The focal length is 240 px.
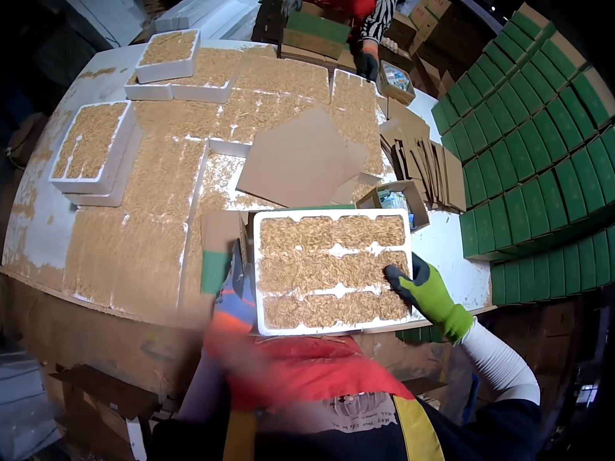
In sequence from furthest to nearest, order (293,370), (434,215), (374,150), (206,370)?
(434,215)
(374,150)
(206,370)
(293,370)

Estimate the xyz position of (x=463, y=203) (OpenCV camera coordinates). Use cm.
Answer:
(66.6, -11.2, 83.9)

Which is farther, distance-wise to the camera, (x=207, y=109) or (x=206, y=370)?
(x=207, y=109)

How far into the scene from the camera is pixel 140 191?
48.2 cm

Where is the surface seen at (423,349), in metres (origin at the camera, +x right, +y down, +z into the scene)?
(0.873, 0.859, 1.419)

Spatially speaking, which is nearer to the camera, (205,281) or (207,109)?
(205,281)

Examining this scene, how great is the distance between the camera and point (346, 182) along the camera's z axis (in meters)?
0.696

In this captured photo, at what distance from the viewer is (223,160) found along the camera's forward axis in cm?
64.8

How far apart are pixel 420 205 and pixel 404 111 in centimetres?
57.8

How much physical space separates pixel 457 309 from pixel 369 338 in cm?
126.5

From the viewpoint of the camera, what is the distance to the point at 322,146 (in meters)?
0.654

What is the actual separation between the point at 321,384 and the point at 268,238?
20.9cm

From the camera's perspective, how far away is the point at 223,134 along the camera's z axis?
590 mm

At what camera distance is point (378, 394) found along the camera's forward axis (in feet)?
0.618

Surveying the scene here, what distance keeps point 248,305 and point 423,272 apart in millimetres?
269

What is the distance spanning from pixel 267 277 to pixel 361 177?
0.547m

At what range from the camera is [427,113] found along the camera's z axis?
3.359 ft

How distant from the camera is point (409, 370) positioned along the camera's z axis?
1462 mm

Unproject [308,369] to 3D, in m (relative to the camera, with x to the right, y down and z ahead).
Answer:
(0.005, 0.166, 0.247)

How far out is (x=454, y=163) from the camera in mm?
834

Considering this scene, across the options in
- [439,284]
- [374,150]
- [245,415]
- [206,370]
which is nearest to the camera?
[245,415]

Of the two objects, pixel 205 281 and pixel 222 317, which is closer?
pixel 222 317

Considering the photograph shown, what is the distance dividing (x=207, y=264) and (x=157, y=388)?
44.35 inches
